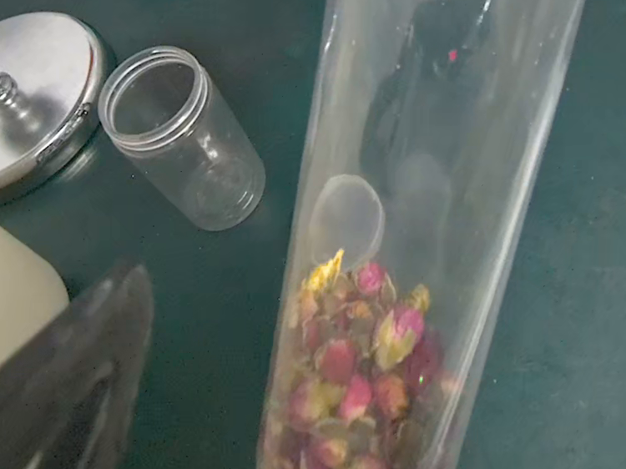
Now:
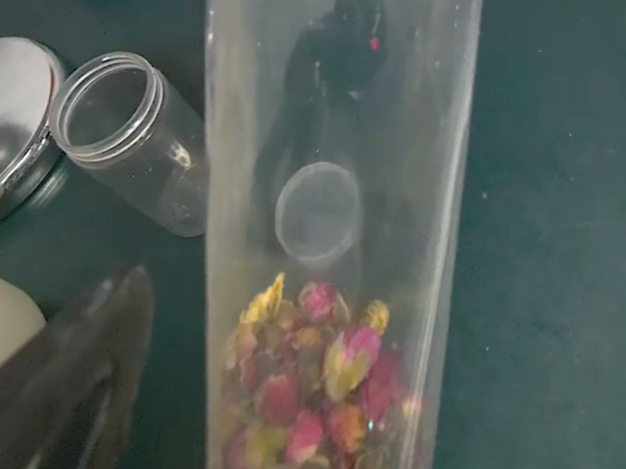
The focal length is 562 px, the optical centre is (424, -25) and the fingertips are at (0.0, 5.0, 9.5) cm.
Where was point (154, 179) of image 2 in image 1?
[181, 168]
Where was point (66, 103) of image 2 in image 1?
[114, 89]
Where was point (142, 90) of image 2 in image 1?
[188, 86]
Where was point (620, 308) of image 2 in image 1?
out of view
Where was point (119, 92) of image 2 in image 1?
[162, 84]
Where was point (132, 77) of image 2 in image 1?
[176, 71]
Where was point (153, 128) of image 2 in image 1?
[195, 124]
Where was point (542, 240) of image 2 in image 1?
[556, 280]
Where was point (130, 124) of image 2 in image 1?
[176, 119]
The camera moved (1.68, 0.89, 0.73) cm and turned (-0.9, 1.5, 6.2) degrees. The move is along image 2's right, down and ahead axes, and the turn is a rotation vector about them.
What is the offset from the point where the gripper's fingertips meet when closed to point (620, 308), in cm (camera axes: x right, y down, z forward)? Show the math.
Same point in image 1: out of view, so can't triangulate
Depth ≈ 29.4 cm
Right of the camera ≈ 10.3 cm
Down from the camera ≈ 16.3 cm
From the fingertips = (right, down, depth) - fingertips = (10.3, 16.3, 29.4) - (0.0, 5.0, 9.5) = (10.3, 11.3, 19.9) cm
Between the fingers? no
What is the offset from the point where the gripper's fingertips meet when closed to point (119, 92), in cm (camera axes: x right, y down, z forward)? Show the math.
Same point in image 1: (162, 84)
Lens distortion: small
Corrected for the turn = (162, 84) rotated by (0.9, -1.5, -6.2) degrees = (158, 105)
Parallax in x = 158 - 119 = 39 px
Pixels from centre = 158 - 424 = -266 px
Depth = (focal length · move right - pixels from centre · move ahead) / parallax = (562 · 1.68 - (-266) · 0.73) / 39 = (944.16 - (-194.18)) / 39 = 1138.34 / 39 = 29.2 cm
Right of the camera ≈ -15.8 cm
Down from the camera ≈ 5.7 cm
From the fingertips = (right, down, depth) - fingertips = (-15.8, 5.7, 29.2) - (0.0, 5.0, 9.5) = (-15.8, 0.7, 19.7) cm
Between the fingers? no
